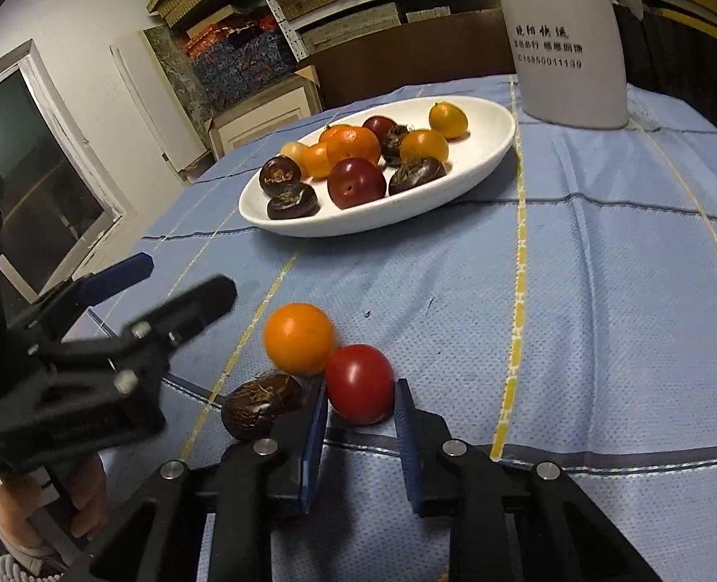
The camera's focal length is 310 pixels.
Depth check: which is nearer the camera, point x=588, y=115 or point x=289, y=53? Reply in plain English. Answer: I'd say point x=588, y=115.
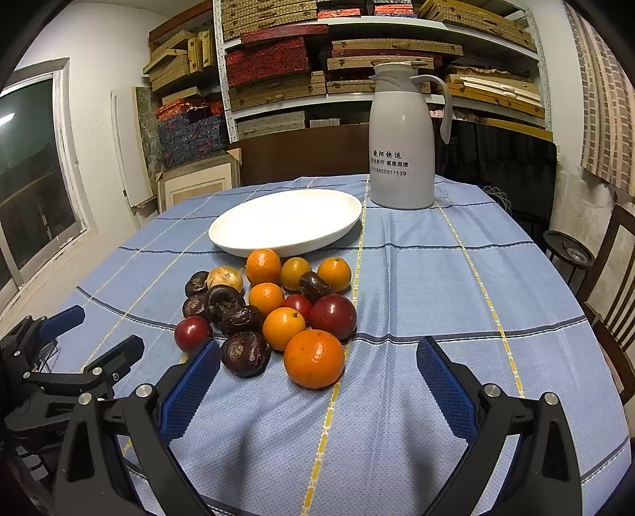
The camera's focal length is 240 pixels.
Depth check: which is nearer the camera, point x=337, y=186 or point x=362, y=109? Reply in plain English. Answer: I'd say point x=337, y=186.
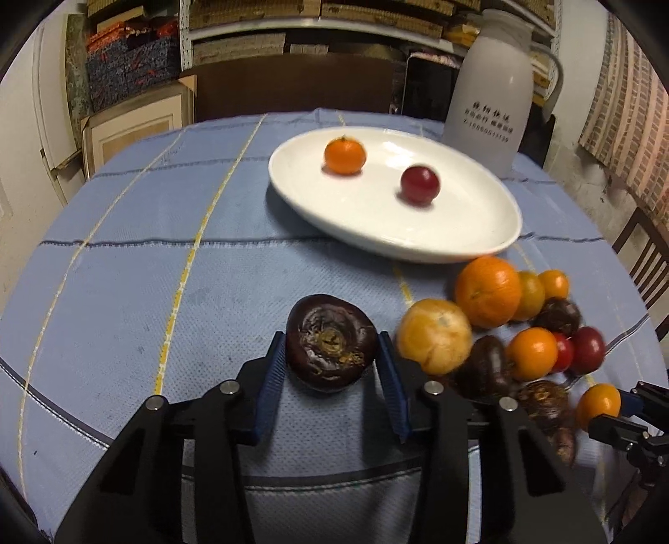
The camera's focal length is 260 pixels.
Depth check: which is nearer the camera, point x=404, y=272 or point x=304, y=408? Reply in plain English. Answer: I'd say point x=304, y=408.
